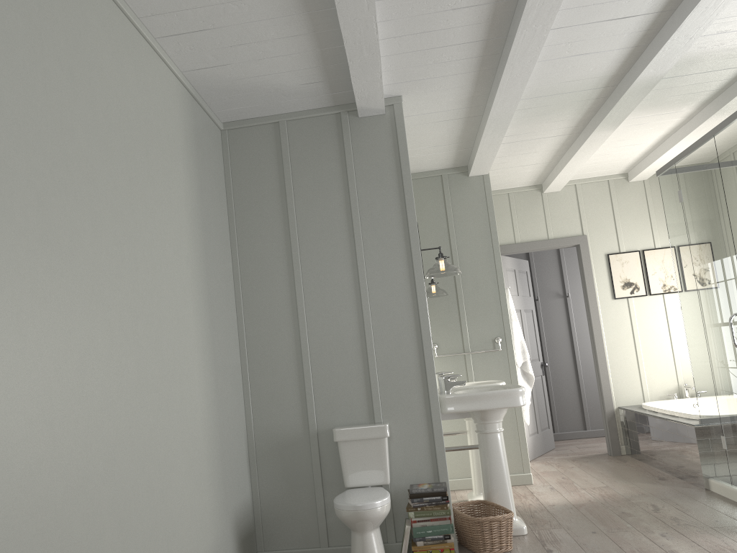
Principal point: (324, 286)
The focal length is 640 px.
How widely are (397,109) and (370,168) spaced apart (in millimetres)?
410

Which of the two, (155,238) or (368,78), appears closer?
(155,238)

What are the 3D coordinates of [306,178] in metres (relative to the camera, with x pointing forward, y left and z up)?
(4.04, 0.11, 0.68)

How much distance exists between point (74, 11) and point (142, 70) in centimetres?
61

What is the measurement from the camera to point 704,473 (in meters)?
4.55

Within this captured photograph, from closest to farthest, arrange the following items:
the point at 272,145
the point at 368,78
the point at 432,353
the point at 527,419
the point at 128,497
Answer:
the point at 128,497 → the point at 368,78 → the point at 432,353 → the point at 272,145 → the point at 527,419

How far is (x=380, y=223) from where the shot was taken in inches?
155

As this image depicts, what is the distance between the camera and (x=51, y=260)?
6.33 ft

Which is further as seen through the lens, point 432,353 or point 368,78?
point 432,353

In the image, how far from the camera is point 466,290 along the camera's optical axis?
18.3 feet

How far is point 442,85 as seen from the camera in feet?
12.8

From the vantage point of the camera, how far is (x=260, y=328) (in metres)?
3.97

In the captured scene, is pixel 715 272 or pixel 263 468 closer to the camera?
pixel 263 468

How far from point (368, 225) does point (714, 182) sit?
2.20 metres

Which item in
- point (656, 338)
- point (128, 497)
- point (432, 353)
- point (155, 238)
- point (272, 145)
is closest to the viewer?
point (128, 497)

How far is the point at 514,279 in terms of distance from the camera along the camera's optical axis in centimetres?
682

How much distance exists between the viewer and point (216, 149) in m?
3.98

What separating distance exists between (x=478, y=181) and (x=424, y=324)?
2.30m

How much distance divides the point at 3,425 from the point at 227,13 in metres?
2.08

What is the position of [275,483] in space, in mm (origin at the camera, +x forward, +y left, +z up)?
(3852, 296, -1193)

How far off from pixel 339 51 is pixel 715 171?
8.21ft

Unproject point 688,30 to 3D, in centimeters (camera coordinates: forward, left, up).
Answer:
(331, -190, 133)

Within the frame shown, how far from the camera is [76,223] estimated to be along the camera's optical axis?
2.11 meters
